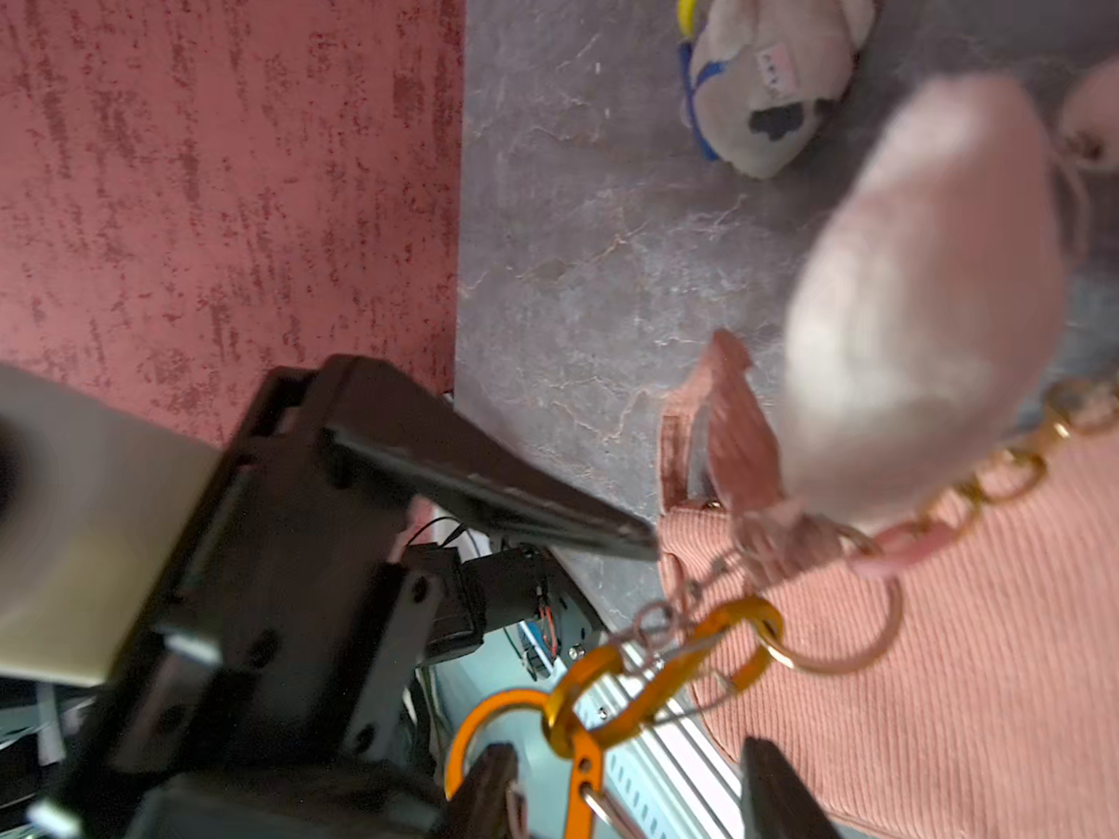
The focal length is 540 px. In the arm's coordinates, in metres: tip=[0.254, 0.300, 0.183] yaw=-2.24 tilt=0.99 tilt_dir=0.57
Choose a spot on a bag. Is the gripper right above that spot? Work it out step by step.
Bag: pixel (1117, 728)
Spot straight below the gripper: (996, 578)
Error right in the picture ≈ 0.036 m
Error up in the picture ≈ -0.033 m
Picture right, in the arm's axes = (cos(yaw), sin(yaw)) = (cos(-2.24), sin(-2.24)) = (-0.620, -0.784)
Picture up, in the arm's axes = (-sin(yaw), cos(yaw)) = (0.784, -0.620)
Move = error right × picture right + error up × picture up = 0.036 × (-0.620, -0.784) + (-0.033) × (0.784, -0.620) = (-0.048, -0.008) m
Goal = tip + move = (0.254, 0.300) + (-0.048, -0.008) = (0.206, 0.292) m
Distance to move = √((-0.048)² + (-0.008)²) = 0.049 m
Lined up (within 0.02 m)? 0.049 ≥ 0.02, so no
